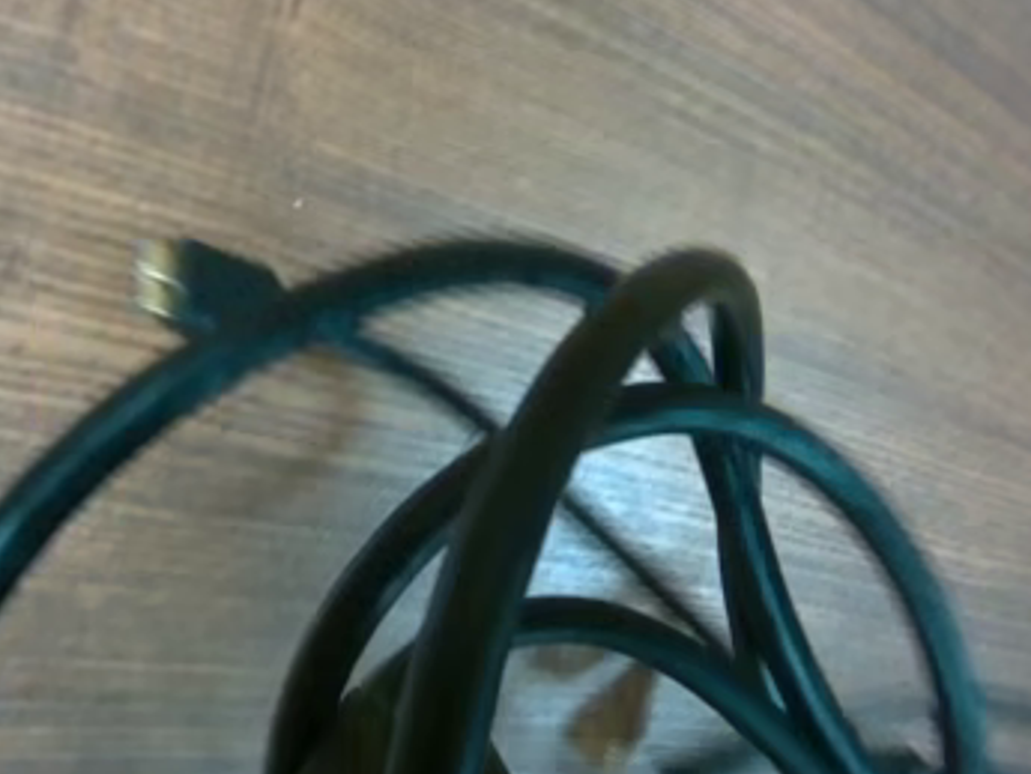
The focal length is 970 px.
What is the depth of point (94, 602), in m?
0.184
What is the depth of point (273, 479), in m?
0.199
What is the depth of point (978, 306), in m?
0.318
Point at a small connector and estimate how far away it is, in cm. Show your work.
Pixel: (204, 285)
Edge pixels: (135, 286), (282, 286)
Size in the image = 282 - 135 = 147 px
Actual size ≈ 2.8 cm
Depth = focal length · actual size / size in the image = 970 · 2.8 / 147 = 18.5 cm
